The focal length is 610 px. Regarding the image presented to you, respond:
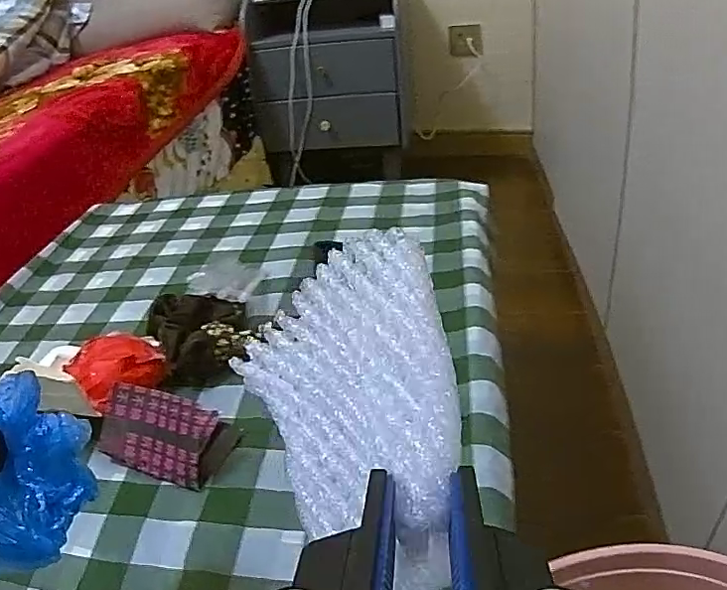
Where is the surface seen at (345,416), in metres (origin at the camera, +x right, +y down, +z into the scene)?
(-0.005, 0.030, 0.151)

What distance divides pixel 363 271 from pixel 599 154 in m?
0.78

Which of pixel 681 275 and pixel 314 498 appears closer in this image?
pixel 314 498

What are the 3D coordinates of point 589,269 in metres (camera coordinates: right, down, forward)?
(0.362, -0.045, 0.938)

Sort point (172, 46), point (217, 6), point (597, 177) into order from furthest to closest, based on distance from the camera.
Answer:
point (217, 6)
point (172, 46)
point (597, 177)

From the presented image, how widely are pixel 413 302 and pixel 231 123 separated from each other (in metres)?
1.11

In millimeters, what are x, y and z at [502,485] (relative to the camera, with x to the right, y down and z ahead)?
(73, 101, 307)

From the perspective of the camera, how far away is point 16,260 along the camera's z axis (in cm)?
58.0

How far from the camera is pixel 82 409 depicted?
346mm

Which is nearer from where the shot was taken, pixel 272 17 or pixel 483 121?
pixel 272 17

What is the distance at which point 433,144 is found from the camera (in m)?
1.64

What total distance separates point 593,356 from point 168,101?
80.6 centimetres

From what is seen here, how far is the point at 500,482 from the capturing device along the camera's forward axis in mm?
308

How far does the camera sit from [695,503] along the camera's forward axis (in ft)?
1.55

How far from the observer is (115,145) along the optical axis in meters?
0.80

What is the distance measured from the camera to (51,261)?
1.998 feet

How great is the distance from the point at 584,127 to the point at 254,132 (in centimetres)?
69.7

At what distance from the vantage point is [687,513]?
48.6cm

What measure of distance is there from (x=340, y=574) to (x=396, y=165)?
1.36 m

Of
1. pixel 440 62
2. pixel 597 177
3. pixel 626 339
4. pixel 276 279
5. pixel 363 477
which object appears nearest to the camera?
pixel 363 477

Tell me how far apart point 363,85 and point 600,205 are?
617 mm

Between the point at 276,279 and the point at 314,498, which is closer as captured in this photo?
the point at 314,498

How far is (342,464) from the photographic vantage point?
0.14 m
